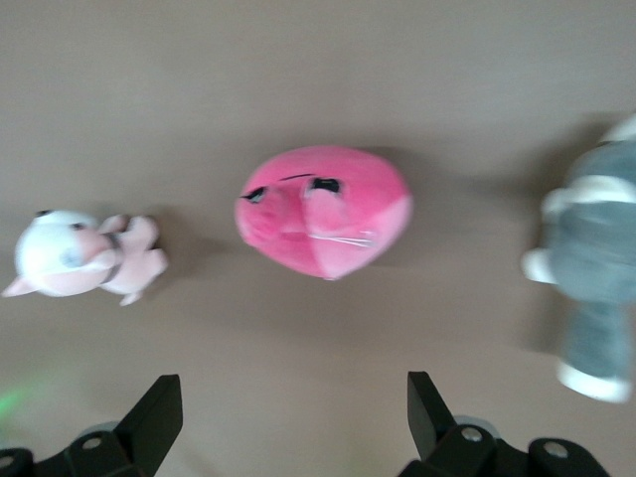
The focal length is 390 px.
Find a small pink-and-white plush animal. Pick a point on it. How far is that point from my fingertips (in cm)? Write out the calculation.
Where the fingertips would meet: at (295, 380), depth ≈ 16.4 cm
Small pink-and-white plush animal: at (70, 255), depth ≈ 47.0 cm
Forward = object depth − fingertip depth = 47.0 − 16.4 = 30.6 cm
Right of the fingertips ≈ -29.8 cm
Down from the fingertips ≈ -4.0 cm
Straight-line distance = √(forward² + right² + down²) = √(30.6² + (-29.8)² + (-4.0)²) = 42.9 cm
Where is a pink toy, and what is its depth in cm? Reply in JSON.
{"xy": [321, 209], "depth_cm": 31.1}
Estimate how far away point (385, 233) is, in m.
0.390
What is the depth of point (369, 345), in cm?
56.0
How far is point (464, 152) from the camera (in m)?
0.447
